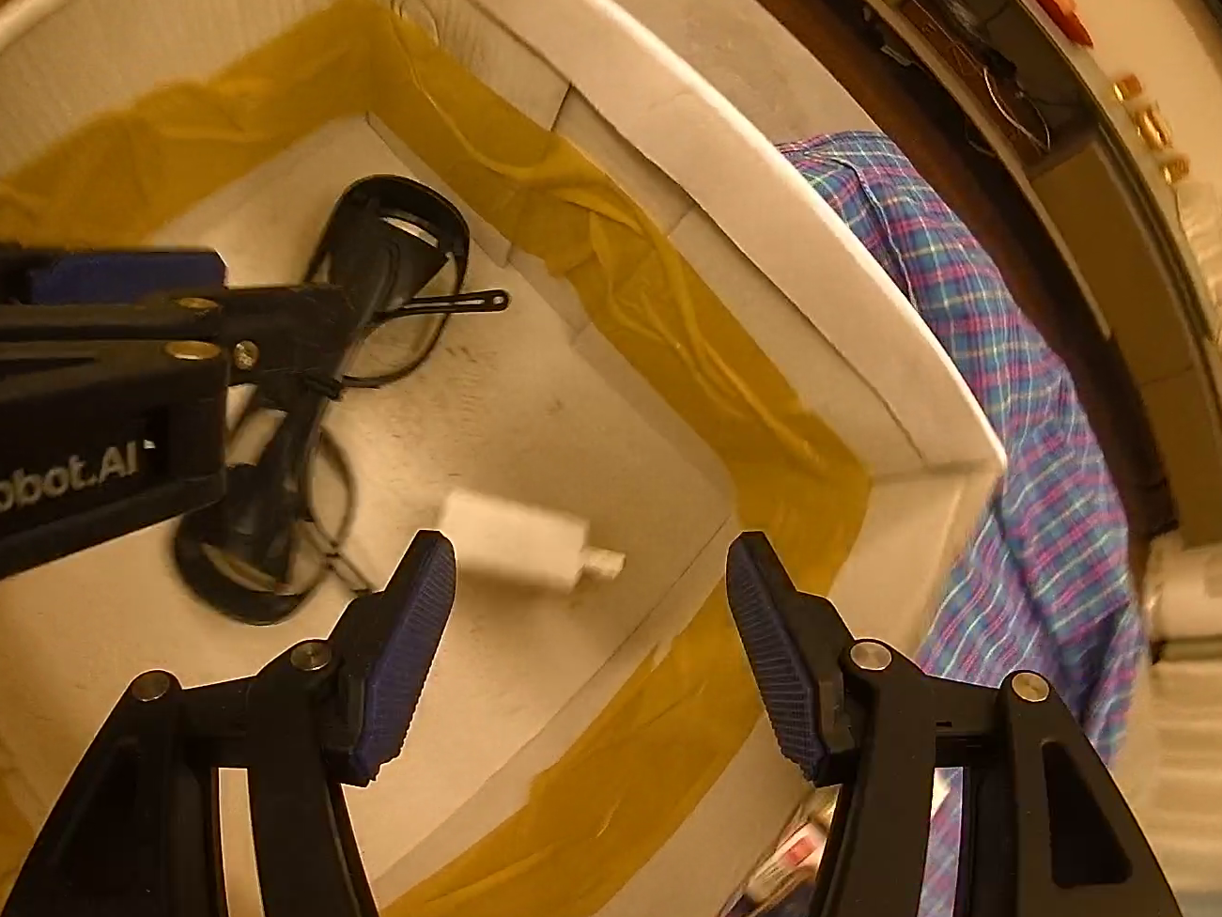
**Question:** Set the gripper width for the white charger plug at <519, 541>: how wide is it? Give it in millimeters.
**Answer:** Close to 23 mm.

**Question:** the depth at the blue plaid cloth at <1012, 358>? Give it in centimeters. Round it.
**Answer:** It's roughly 27 cm from the lens.

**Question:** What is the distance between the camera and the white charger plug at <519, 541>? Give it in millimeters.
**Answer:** 158 mm or so.

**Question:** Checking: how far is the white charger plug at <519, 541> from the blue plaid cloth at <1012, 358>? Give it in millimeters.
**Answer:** Roughly 288 mm in a straight line.

